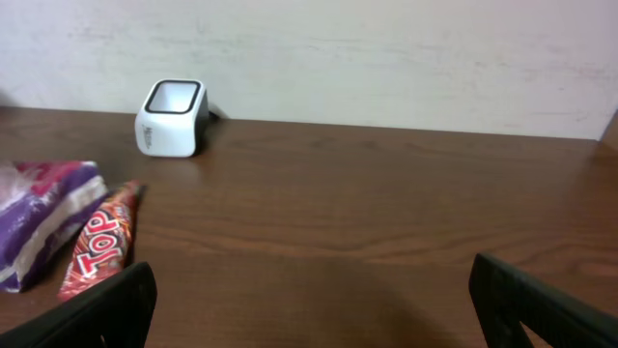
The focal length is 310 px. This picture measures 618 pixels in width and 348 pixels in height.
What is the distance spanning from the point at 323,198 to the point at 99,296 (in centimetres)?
34.0

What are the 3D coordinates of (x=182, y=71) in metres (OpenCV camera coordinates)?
(-0.228, -0.186, 0.572)

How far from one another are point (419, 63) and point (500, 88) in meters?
0.161

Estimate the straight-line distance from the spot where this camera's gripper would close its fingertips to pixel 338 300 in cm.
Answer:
20.0

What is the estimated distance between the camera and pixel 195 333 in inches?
9.65

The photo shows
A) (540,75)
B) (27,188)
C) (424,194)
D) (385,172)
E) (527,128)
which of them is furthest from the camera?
(527,128)

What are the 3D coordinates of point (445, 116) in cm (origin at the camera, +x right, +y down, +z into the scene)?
(26.7, -10.8, 59.8)

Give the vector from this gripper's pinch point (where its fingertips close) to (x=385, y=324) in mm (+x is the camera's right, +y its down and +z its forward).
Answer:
(66, 91, 164)

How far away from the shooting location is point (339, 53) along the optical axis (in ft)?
1.791

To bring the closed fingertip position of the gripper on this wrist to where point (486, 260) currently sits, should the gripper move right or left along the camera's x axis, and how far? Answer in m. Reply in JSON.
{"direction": "right", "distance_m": 0.052}

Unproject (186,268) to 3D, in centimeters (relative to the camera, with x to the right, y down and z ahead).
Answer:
(-11.4, 9.1, 29.9)

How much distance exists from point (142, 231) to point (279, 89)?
0.352 metres

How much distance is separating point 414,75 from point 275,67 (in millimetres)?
250

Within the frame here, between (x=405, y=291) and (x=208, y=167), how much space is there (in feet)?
1.022

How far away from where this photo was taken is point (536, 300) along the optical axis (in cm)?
7.0

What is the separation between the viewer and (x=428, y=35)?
52.6 centimetres

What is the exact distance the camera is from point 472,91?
1.878 ft

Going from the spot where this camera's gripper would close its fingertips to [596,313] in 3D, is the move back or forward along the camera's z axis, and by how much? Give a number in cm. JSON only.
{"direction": "back", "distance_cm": 3.3}

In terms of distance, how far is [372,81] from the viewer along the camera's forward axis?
569mm

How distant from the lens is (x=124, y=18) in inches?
20.84

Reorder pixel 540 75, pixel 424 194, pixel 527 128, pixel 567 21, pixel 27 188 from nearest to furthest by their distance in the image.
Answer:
1. pixel 27 188
2. pixel 424 194
3. pixel 567 21
4. pixel 540 75
5. pixel 527 128

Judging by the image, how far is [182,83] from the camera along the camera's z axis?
508mm

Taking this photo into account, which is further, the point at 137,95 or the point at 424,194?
the point at 137,95

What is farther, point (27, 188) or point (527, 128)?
point (527, 128)

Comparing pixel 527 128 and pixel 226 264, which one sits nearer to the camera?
pixel 226 264

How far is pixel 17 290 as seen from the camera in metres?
0.259

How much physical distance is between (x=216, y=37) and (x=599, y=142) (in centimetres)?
74.3
